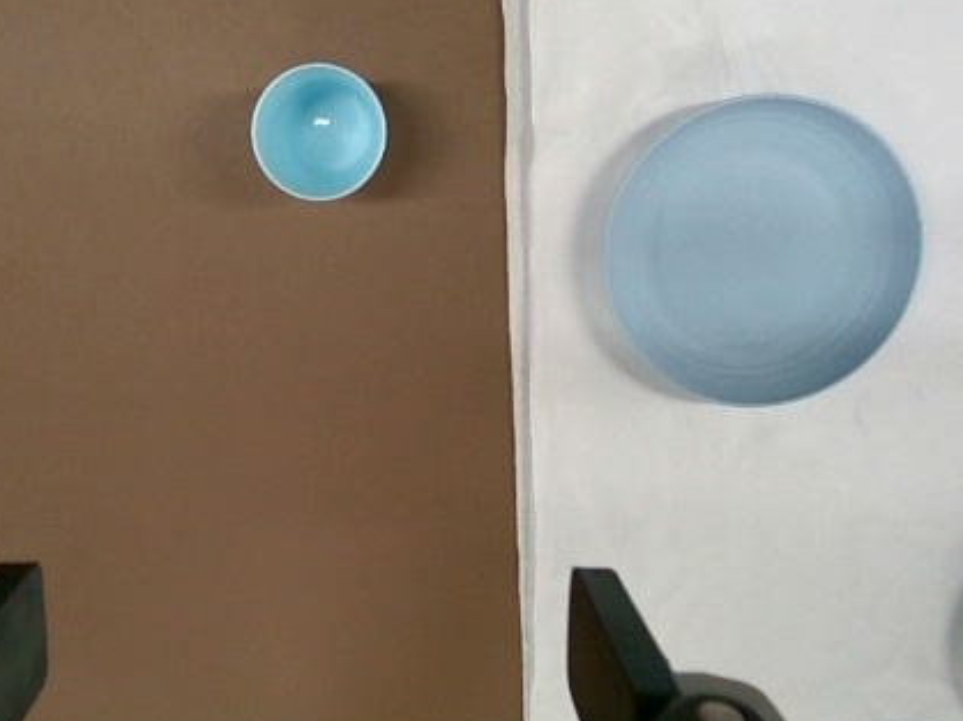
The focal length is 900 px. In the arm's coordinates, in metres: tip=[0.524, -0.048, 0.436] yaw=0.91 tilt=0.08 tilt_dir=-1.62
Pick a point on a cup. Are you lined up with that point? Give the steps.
Cup: pixel (321, 132)
Spot straight below the gripper: (387, 288)
Error right in the image ≈ -0.040 m
Error up in the image ≈ 0.103 m
Image right, in the arm's axes = (cos(yaw), sin(yaw)) = (cos(0.91), sin(0.91)) = (0.614, 0.790)
Image up, in the arm's axes = (-sin(yaw), cos(yaw)) = (-0.790, 0.614)
Move = error right × image right + error up × image up = -0.040 × (0.614, 0.790) + 0.103 × (-0.790, 0.614) = (-0.106, 0.032) m
New position = tip + move = (0.524, -0.048) + (-0.106, 0.032) = (0.418, -0.016) m
Length of the move = √((-0.106)² + 0.032²) = 0.111 m
Lined up (within 0.02 m)? 0.111 ≥ 0.02, so no
